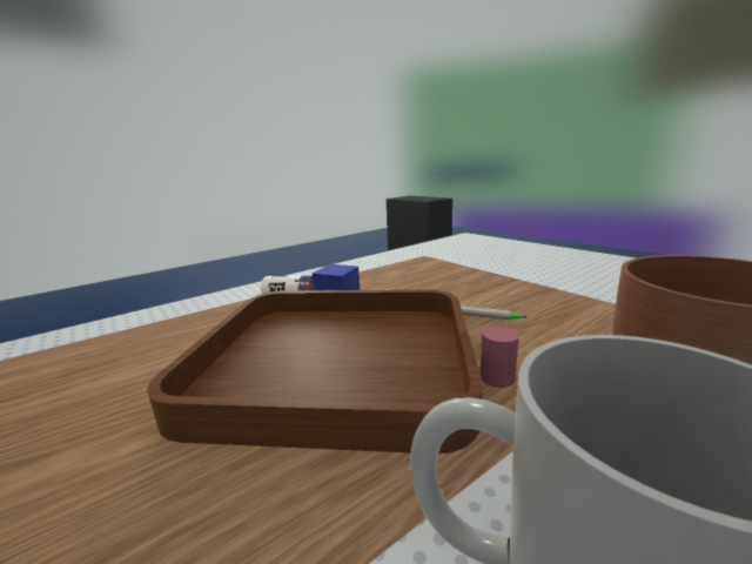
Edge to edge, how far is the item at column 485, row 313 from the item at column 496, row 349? 9.6 centimetres
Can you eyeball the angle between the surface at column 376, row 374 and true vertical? 90 degrees
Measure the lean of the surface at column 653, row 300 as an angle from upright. 0 degrees
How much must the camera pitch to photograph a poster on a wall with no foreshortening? 18 degrees
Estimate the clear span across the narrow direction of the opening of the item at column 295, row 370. 18.7 centimetres
